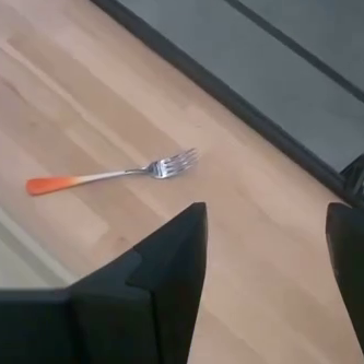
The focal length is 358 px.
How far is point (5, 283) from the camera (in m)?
0.359
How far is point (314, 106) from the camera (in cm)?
185.1
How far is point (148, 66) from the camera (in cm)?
53.9
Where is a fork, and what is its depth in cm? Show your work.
Pixel: (113, 174)
Edges: (28, 191), (194, 160)
Size in pixels = √((194 − 28)² + (191 − 160)²) = 169 px
Actual size ≈ 20.3 cm
Depth = focal length × actual size / size in pixels = 358 × 20.3 / 169 = 43.0 cm
